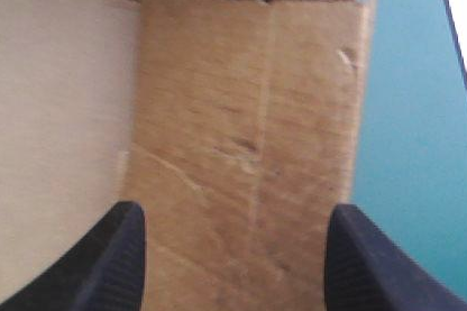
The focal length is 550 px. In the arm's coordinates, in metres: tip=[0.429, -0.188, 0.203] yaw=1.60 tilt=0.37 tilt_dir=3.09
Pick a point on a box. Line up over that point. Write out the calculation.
Box: at (87, 45)
Going straight down, the gripper lands at: (221, 170)
Gap right in the image ≈ -0.059 m
Gap up in the image ≈ 0.054 m
Image right, in the arm's axes = (cos(yaw), sin(yaw)) = (cos(1.60), sin(1.60)) = (-0.029, 1.000)
Image up, in the arm's axes = (-sin(yaw), cos(yaw)) = (-1.000, -0.029)
Move = gap right * image right + gap up * image up = -0.059 * (-0.029, 1.000) + 0.054 * (-1.000, -0.029) = (-0.052, -0.061) m
Goal = tip + move = (0.429, -0.188) + (-0.052, -0.061) = (0.377, -0.249) m
Distance to move = sqrt((-0.052)^2 + (-0.061)^2) = 0.080 m
Lined up to begin with (within 0.02 m)? 0.080 >= 0.02, so no
